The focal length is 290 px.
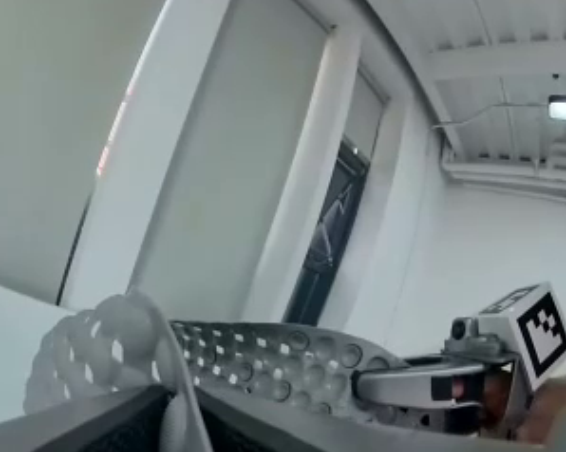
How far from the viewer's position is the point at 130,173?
944 mm

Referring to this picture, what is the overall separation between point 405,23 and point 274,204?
1523 mm

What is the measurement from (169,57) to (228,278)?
1.104 meters

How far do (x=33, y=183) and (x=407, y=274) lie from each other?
114.70 inches

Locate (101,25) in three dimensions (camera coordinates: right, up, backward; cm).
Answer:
(-64.2, 83.4, -86.6)

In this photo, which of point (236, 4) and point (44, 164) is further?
point (236, 4)

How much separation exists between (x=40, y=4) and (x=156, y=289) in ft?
4.362

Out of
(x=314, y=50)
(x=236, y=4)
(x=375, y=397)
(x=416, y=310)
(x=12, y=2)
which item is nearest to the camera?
(x=375, y=397)

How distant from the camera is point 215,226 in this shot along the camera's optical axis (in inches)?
55.77

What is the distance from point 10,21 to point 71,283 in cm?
104.7

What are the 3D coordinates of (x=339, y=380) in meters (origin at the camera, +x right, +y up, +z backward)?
(0.057, -0.135, -0.248)

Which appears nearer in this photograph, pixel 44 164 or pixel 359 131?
pixel 44 164

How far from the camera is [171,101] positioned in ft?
3.379

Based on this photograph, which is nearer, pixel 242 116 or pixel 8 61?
pixel 8 61

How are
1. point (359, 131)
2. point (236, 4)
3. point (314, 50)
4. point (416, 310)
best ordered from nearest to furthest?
1. point (236, 4)
2. point (314, 50)
3. point (359, 131)
4. point (416, 310)

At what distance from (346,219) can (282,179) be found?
88.2cm

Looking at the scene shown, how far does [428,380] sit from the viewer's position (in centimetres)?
20.9

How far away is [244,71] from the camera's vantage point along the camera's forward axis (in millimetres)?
1415

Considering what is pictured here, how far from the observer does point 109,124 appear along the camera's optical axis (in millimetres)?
957

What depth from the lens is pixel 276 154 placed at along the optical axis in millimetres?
1640

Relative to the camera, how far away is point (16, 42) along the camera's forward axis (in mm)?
643

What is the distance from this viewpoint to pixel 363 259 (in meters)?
2.227

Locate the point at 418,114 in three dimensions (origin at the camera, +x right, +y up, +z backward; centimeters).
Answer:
(119.9, 93.4, -250.7)
